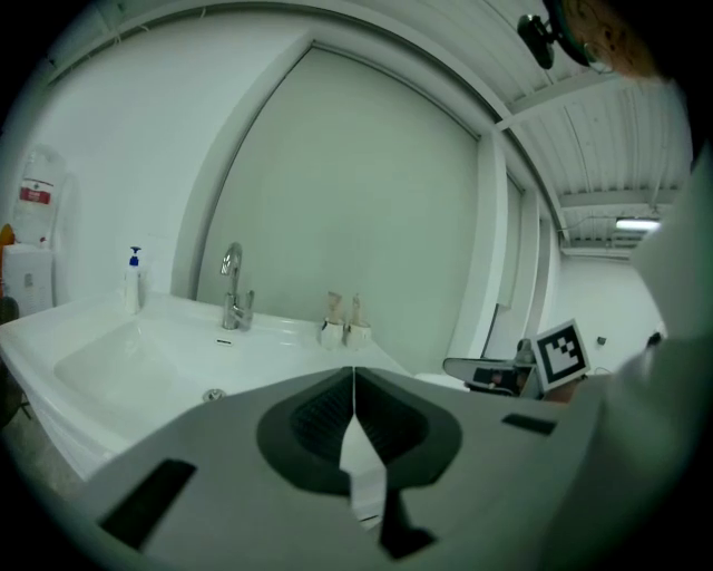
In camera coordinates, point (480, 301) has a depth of 1.00 m.
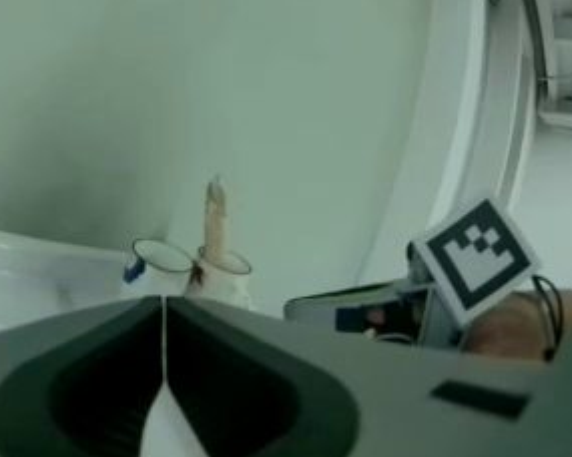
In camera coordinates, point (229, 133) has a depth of 0.58 m.
